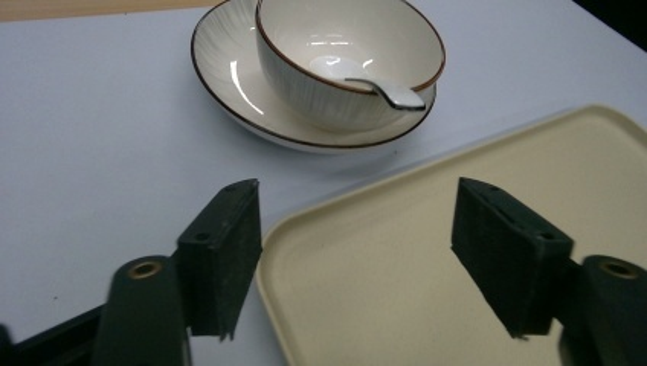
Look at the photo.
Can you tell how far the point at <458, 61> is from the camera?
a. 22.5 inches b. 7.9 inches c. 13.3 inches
c

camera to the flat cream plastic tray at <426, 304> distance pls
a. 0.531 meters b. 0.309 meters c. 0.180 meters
c

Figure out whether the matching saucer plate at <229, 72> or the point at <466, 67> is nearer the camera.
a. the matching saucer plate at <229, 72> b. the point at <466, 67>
a

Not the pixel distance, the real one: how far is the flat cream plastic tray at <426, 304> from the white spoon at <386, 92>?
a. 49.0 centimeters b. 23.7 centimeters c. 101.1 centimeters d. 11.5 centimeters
d

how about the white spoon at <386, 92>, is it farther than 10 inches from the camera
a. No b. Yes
a

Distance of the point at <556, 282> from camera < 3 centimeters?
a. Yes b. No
b

